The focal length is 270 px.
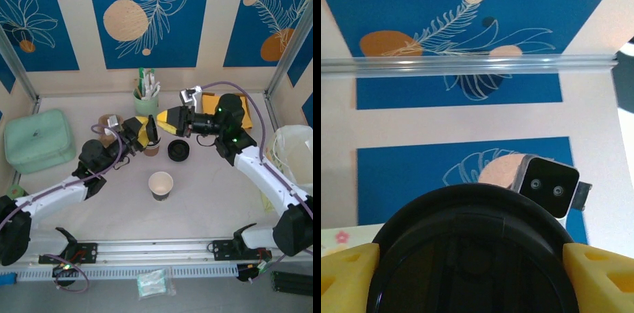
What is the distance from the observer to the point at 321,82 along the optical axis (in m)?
0.732

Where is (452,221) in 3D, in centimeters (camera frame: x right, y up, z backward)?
(-0.8, -2.1, -8.5)

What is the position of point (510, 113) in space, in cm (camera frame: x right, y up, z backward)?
(9.9, 12.8, -81.2)

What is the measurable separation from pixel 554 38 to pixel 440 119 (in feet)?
1.297

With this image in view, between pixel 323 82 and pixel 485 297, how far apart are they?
2.693 ft

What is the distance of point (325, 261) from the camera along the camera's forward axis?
7.6 cm

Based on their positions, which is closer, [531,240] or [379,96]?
[531,240]

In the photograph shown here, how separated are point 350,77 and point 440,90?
0.254 m

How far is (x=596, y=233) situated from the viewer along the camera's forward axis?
77.6 centimetres

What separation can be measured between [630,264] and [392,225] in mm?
77

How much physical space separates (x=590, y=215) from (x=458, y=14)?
645 millimetres

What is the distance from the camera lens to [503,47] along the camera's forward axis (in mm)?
774

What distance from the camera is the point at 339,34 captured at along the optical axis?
0.638 metres

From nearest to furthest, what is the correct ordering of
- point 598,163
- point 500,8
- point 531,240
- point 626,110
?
point 531,240 → point 500,8 → point 598,163 → point 626,110

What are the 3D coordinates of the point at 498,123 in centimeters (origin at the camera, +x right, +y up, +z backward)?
(6.1, 9.6, -79.8)

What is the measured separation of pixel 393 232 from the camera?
0.098m

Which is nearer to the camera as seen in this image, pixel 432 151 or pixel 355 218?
pixel 355 218

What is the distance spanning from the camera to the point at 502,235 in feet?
0.273

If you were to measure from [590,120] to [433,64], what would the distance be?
0.513 m

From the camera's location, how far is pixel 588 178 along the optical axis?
2.653 feet

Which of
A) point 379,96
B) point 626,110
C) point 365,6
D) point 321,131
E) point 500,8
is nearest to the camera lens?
point 365,6

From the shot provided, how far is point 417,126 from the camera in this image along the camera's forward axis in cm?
75.3

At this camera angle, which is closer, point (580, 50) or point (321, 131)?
point (321, 131)
